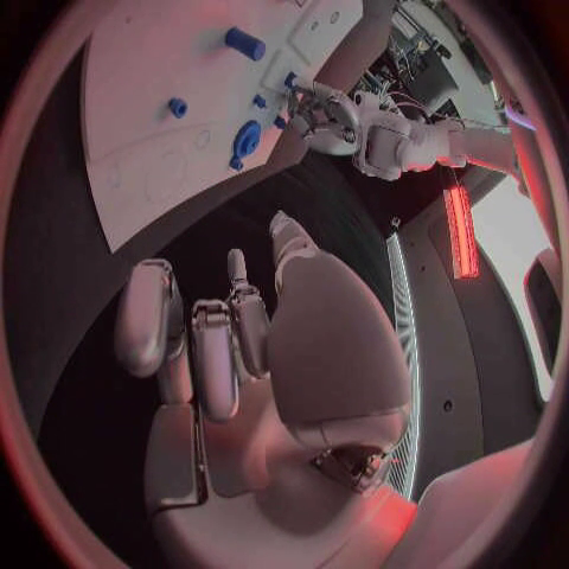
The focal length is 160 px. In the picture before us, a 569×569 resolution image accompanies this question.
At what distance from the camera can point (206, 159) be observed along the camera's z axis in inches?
7.98

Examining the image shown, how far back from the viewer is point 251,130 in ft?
0.728

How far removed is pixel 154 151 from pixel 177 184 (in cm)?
7.0

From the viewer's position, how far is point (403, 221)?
224.1 cm

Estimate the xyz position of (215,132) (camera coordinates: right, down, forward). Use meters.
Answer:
(-0.089, -0.169, 0.174)

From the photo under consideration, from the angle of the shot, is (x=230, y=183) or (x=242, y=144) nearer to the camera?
(x=242, y=144)

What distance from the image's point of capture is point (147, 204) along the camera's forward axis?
15.5cm

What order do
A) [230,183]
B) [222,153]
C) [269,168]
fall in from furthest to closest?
[269,168], [230,183], [222,153]

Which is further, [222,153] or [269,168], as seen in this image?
[269,168]

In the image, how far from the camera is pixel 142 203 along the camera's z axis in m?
0.146

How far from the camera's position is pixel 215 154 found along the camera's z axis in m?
0.211

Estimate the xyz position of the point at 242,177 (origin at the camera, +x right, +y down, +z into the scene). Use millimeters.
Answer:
(-94, -218, 367)

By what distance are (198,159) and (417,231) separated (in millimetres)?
2911

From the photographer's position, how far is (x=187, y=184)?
0.669 feet

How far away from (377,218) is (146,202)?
304.9cm

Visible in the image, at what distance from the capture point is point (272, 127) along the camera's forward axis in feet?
0.934

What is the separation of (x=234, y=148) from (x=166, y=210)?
0.459 ft

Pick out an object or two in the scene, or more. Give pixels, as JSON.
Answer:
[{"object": "board", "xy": [130, 141]}]
